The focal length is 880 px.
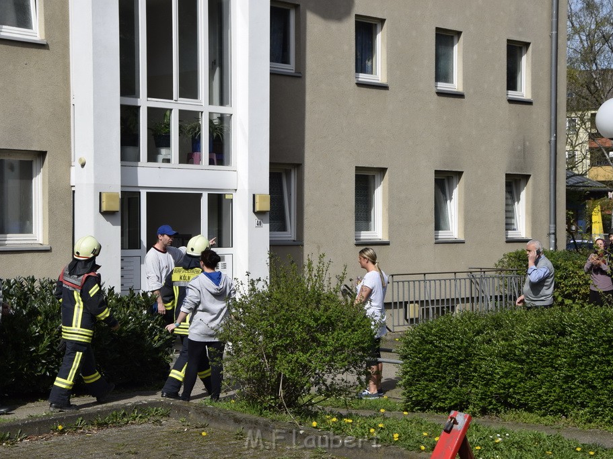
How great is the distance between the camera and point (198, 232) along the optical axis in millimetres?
14066

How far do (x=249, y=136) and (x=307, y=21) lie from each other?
3123 millimetres

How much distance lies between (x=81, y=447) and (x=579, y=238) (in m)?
35.4

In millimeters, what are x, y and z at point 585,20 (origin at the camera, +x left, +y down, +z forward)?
(-12490, -9383, 39357)

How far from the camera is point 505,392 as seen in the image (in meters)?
8.60

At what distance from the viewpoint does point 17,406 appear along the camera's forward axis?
9.01m

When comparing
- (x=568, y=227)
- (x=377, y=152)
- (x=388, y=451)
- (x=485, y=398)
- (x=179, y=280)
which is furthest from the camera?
(x=568, y=227)

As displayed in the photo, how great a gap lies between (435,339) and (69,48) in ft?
23.9

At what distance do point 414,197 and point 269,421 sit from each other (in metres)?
10.8

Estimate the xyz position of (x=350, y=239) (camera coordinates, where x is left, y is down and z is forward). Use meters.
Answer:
(-0.83, 0.19, 16.64)

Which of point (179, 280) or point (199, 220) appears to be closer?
point (179, 280)

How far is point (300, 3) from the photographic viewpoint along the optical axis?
15939mm

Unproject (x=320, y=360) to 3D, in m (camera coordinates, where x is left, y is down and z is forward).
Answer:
(-0.12, 1.11, 7.47)

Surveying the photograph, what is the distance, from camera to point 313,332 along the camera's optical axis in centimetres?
760

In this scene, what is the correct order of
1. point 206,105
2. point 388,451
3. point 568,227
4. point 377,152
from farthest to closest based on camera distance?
point 568,227, point 377,152, point 206,105, point 388,451

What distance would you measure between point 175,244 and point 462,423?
382 inches

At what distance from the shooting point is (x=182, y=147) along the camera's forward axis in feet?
45.2

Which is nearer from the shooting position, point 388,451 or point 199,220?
point 388,451

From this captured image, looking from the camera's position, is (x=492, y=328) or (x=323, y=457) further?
(x=492, y=328)

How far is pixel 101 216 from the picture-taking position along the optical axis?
1258 centimetres

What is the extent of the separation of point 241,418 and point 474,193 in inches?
482

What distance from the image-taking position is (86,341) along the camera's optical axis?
8788 millimetres

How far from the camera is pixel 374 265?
10.4 m
